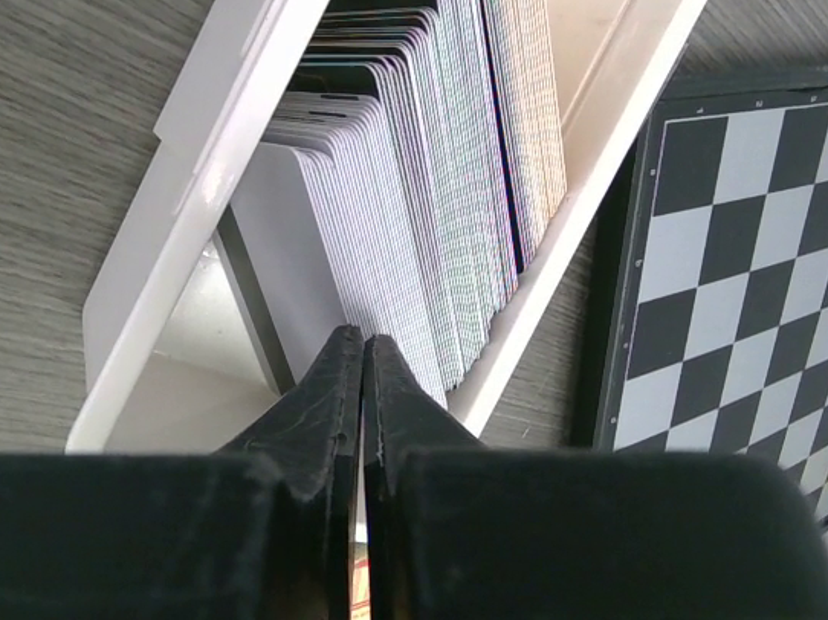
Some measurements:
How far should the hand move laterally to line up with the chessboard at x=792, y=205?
Right: 7.4 in.

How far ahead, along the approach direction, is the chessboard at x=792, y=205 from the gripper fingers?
Around 4.9 in.

